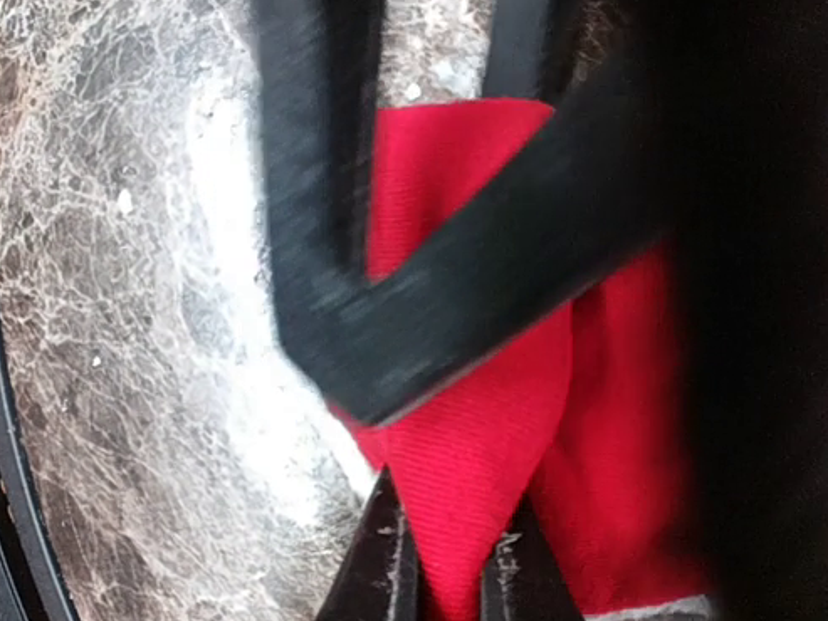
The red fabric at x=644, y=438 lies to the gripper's right.
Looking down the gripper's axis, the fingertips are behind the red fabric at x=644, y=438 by 13 millimetres.
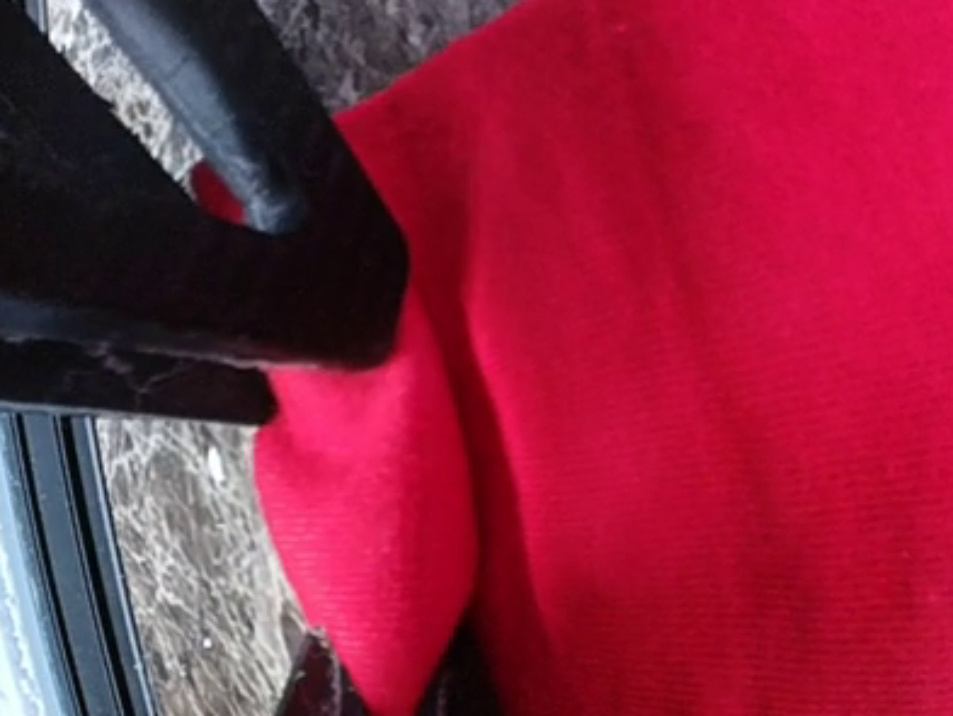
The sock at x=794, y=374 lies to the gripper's right.
